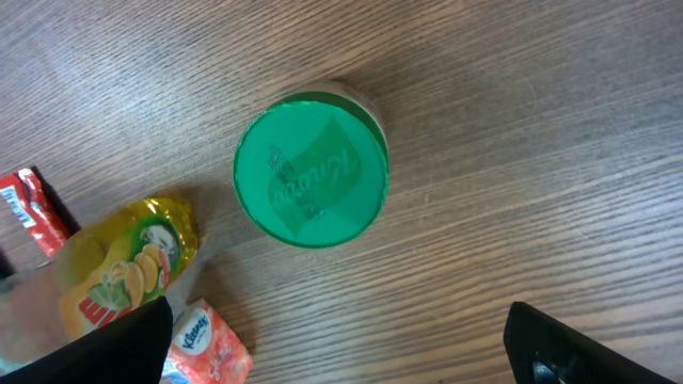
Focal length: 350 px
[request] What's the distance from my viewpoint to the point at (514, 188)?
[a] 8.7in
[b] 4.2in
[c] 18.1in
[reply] a
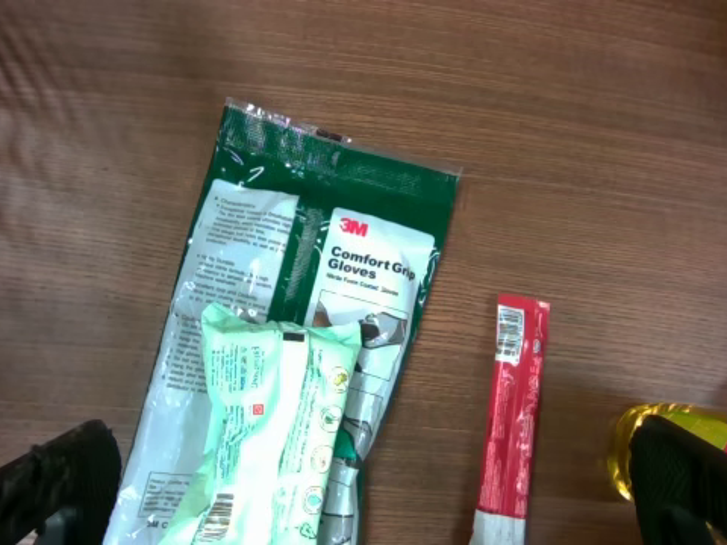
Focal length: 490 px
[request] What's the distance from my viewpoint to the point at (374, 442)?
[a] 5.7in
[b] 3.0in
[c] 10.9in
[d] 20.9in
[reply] c
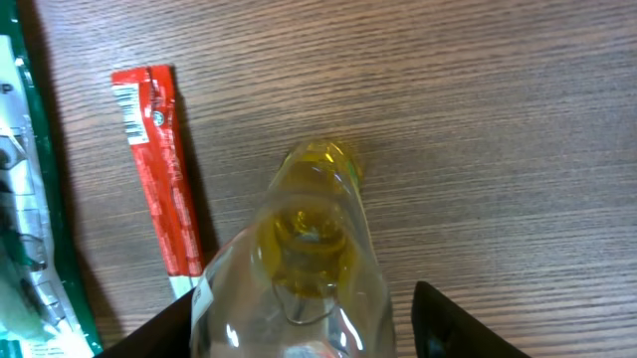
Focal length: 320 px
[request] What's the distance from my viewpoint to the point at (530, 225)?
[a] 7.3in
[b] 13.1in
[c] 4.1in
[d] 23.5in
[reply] a
